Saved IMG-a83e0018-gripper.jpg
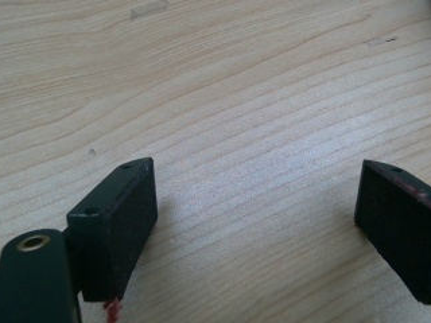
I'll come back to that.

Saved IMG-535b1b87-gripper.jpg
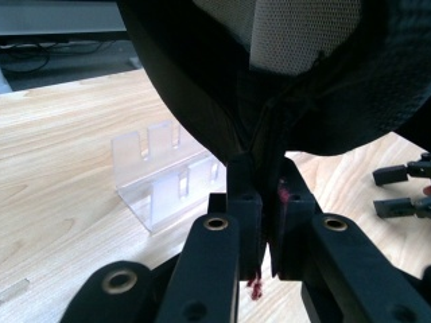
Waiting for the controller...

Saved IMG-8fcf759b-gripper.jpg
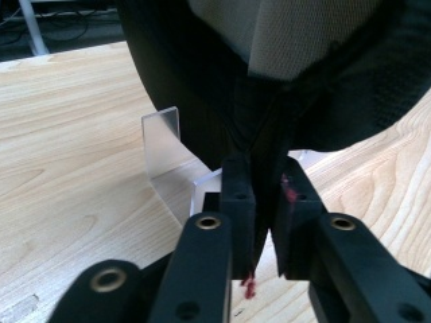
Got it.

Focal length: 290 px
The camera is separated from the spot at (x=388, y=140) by 0.325 m.
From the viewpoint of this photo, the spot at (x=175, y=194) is 0.241 m away.
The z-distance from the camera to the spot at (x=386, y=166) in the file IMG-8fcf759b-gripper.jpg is 0.296 m.
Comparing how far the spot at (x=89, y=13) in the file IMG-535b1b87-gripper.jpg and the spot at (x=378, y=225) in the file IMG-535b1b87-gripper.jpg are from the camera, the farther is the spot at (x=89, y=13) in the file IMG-535b1b87-gripper.jpg.
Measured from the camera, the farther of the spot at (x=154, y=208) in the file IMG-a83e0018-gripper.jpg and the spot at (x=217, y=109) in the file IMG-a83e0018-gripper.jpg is the spot at (x=217, y=109) in the file IMG-a83e0018-gripper.jpg.
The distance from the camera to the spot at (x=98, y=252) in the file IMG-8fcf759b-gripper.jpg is 0.203 m.
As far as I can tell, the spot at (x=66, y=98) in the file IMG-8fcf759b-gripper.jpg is 0.303 m from the camera.
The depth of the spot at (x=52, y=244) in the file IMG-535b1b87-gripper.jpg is 0.254 m.
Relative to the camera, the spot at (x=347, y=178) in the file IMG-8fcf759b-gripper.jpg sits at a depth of 0.278 m.
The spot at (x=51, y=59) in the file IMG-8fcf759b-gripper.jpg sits 0.346 m from the camera.
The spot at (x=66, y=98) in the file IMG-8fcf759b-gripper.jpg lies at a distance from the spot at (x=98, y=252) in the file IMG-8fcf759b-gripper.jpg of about 0.176 m.
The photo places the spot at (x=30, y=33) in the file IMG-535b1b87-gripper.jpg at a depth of 1.520 m.
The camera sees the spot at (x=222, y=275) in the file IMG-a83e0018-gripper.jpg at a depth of 0.097 m.
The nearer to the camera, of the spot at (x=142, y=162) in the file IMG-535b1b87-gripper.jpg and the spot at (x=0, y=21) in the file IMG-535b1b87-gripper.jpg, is the spot at (x=142, y=162) in the file IMG-535b1b87-gripper.jpg.
